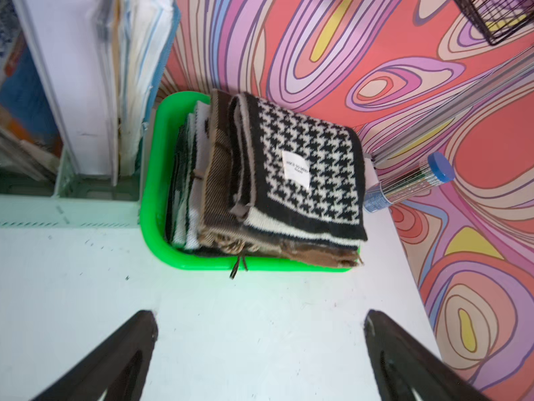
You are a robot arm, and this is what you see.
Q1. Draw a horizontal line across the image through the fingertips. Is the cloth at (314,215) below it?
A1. No.

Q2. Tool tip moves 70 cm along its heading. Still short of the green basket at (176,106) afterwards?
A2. No.

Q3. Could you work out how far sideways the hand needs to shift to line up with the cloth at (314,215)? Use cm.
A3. 7.4 cm to the right.

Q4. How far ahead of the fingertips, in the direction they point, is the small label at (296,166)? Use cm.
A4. 22.0 cm.

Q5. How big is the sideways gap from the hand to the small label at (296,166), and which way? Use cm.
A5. 5.1 cm to the right.

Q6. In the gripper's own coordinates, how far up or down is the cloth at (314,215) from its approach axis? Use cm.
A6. 6.3 cm down.

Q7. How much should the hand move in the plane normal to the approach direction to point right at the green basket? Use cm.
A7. 12.9 cm to the left and 4.8 cm up.

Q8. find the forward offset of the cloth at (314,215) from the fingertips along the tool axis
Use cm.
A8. 18.8 cm.

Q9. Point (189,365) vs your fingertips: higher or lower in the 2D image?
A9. Lower.

